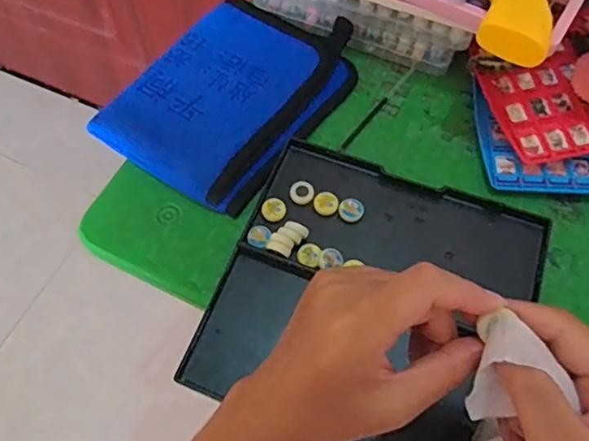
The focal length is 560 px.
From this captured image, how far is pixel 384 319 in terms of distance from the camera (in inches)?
8.96

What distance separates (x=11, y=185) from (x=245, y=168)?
3.285 ft

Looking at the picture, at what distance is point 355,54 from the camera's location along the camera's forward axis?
50.2 cm

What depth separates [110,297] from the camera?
100.1 centimetres

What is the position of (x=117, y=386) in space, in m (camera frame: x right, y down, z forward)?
(-0.318, 0.295, 1.006)

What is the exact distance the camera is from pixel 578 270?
1.324ft

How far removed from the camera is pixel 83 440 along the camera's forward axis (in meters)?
0.99

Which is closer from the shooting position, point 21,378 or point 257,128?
point 257,128

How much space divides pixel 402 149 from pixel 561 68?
152 millimetres

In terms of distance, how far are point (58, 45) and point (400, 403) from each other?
1.24 m

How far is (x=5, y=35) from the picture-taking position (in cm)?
128.1

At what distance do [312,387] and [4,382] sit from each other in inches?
36.80

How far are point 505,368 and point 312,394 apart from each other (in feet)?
0.26

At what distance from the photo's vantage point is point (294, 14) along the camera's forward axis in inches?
20.24

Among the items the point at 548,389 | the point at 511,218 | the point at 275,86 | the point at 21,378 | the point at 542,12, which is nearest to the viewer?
the point at 548,389

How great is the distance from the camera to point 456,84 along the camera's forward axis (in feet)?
1.58

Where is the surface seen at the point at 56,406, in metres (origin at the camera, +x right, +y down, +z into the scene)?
(-0.413, 0.320, 0.969)

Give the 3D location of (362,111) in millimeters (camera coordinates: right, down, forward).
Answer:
(57, -93, 469)

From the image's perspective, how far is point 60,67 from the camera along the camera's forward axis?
1.27 m

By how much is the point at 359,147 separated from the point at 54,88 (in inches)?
44.08

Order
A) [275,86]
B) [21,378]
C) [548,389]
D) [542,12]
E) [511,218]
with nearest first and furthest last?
[548,389] → [542,12] → [511,218] → [275,86] → [21,378]
